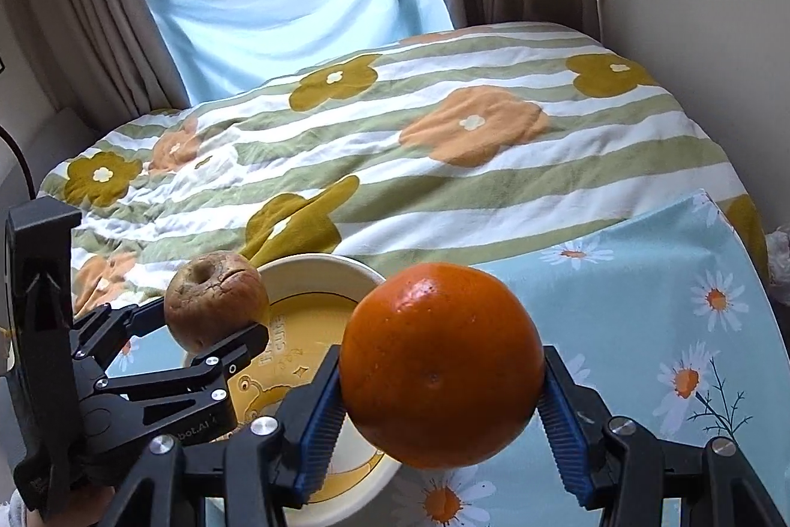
Question: the orange at 440,361 how wide
Answer: Close to 5.6 cm.

Question: Report the depth value at the orange at 440,361.
Answer: Roughly 8.9 cm.

Question: What's the depth to the apple at 217,293?
Answer: Roughly 17.9 cm from the viewpoint.

